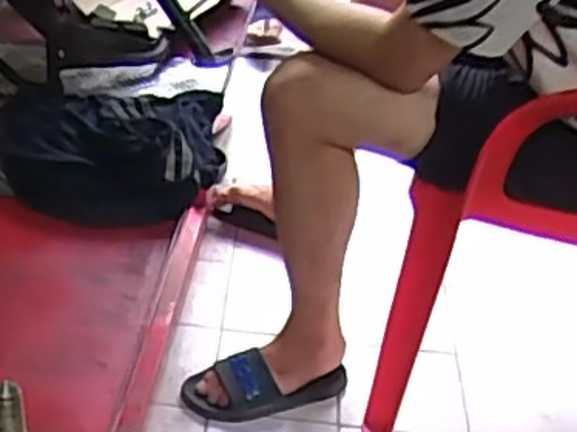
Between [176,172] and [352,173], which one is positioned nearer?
[176,172]

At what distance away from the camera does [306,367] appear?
1.37 metres

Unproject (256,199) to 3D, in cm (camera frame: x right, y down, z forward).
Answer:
(-6.8, -3.2, 181.6)

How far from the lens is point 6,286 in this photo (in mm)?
763

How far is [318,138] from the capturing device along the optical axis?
42.64 inches

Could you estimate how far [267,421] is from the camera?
4.315 feet

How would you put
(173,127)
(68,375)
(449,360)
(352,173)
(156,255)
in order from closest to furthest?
(68,375) < (156,255) < (173,127) < (352,173) < (449,360)

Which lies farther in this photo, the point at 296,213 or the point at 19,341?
the point at 296,213

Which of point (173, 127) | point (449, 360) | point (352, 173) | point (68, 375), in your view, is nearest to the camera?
point (68, 375)

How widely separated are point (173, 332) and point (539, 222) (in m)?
0.63

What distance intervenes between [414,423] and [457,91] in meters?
0.69

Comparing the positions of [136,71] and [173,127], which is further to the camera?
[136,71]

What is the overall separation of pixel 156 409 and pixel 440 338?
52.0cm

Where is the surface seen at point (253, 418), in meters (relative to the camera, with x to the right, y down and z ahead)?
(-0.053, 0.314, 1.312)

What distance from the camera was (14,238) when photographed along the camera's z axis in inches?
32.72

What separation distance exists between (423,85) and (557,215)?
0.27m

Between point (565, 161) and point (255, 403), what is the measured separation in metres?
0.56

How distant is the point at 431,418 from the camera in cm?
157.3

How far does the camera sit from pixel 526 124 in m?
1.06

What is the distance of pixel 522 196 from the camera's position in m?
1.14

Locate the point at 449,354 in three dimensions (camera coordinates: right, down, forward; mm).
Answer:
(282, 245, 1541)

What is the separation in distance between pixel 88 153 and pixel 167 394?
0.58 metres

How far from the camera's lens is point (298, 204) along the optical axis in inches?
45.96
